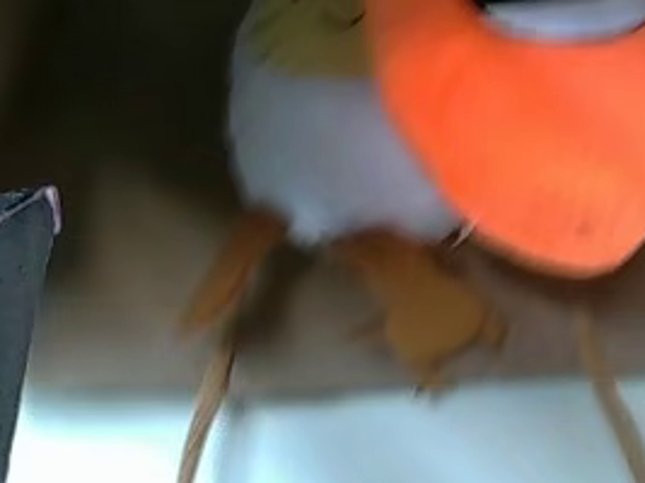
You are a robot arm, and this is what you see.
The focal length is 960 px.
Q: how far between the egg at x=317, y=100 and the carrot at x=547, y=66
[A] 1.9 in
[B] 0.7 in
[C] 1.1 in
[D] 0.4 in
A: A
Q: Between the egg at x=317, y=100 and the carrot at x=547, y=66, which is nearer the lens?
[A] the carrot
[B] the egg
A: A
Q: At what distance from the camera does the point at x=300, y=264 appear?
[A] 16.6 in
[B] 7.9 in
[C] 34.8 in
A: B
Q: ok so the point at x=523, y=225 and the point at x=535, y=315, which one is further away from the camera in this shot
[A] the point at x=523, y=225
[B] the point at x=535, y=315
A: B
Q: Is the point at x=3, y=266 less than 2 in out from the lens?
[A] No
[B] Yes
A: A
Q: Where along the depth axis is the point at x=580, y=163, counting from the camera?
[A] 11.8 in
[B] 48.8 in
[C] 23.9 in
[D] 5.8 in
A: D
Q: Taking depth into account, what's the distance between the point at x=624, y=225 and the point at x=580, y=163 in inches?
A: 0.5 in
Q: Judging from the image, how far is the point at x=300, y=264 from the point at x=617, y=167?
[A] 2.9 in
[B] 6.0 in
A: A
